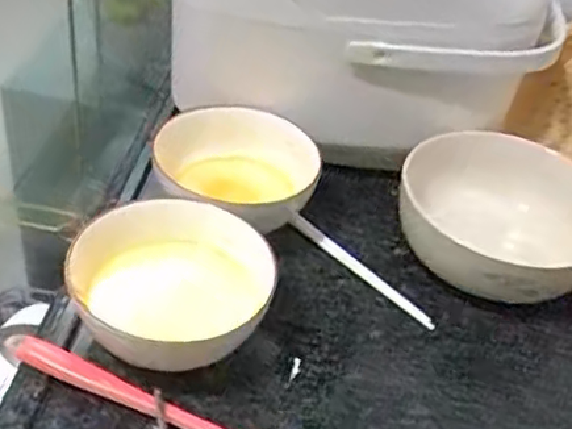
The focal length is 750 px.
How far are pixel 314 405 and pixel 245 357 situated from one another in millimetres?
65

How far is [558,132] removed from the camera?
0.849 m

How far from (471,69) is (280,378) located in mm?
324

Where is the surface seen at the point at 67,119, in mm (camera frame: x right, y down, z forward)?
(-359, -157, 1227)

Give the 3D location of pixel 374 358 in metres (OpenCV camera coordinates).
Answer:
(0.071, 0.116, 0.607)

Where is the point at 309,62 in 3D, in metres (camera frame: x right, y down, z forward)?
(0.021, -0.136, 0.678)

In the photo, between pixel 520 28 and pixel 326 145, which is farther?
pixel 326 145

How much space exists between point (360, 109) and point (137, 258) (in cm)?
25.3

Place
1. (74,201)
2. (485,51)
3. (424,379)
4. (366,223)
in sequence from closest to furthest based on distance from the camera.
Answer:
(424,379) → (485,51) → (366,223) → (74,201)

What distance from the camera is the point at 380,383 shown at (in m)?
0.587

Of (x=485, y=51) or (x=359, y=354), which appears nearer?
(x=359, y=354)

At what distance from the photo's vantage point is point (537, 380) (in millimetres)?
603

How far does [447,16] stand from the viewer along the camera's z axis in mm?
653

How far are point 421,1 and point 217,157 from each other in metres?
0.234

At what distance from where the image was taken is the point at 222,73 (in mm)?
724

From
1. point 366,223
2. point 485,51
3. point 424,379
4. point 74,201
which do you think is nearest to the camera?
point 424,379

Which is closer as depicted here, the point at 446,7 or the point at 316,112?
the point at 446,7

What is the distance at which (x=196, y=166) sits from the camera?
72.8 centimetres

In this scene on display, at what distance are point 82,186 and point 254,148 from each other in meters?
0.644

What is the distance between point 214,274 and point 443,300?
206 millimetres

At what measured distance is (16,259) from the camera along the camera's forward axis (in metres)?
1.357

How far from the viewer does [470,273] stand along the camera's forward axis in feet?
2.074

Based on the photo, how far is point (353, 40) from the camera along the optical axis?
65.4 cm
